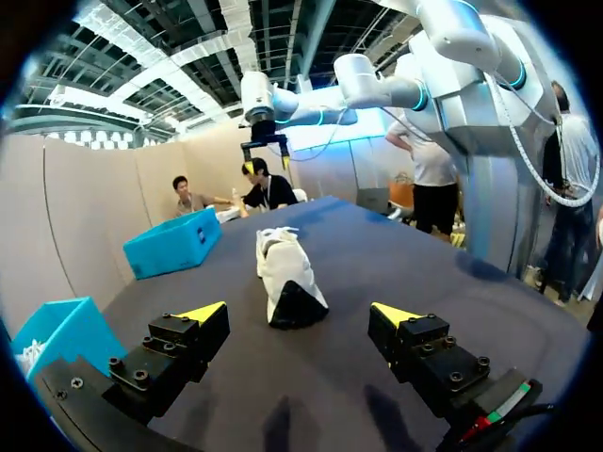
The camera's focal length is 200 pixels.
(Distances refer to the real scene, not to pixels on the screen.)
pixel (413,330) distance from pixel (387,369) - 16 centimeters
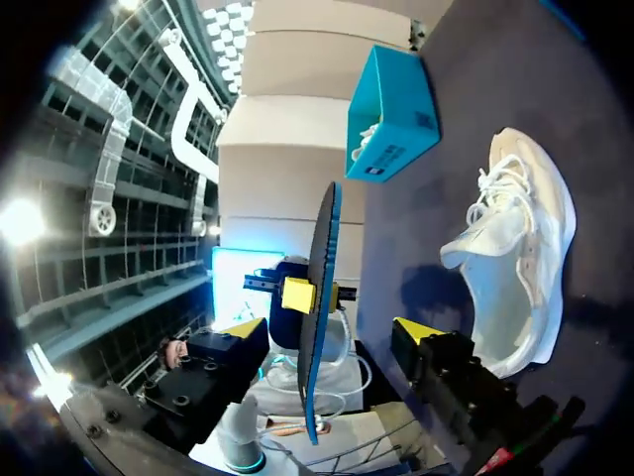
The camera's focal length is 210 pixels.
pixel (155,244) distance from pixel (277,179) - 460 centimeters
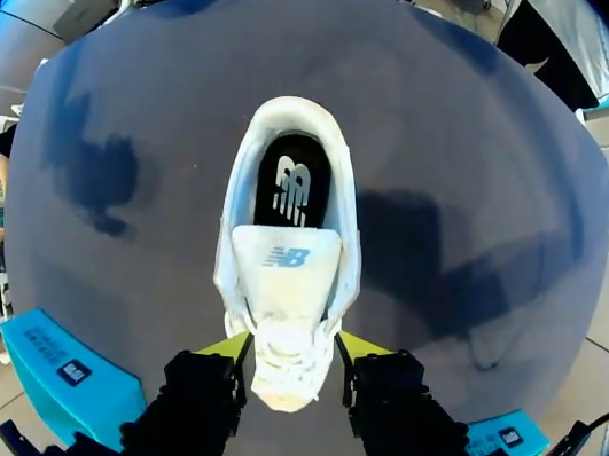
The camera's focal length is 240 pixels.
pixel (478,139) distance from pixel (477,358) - 30 centimeters
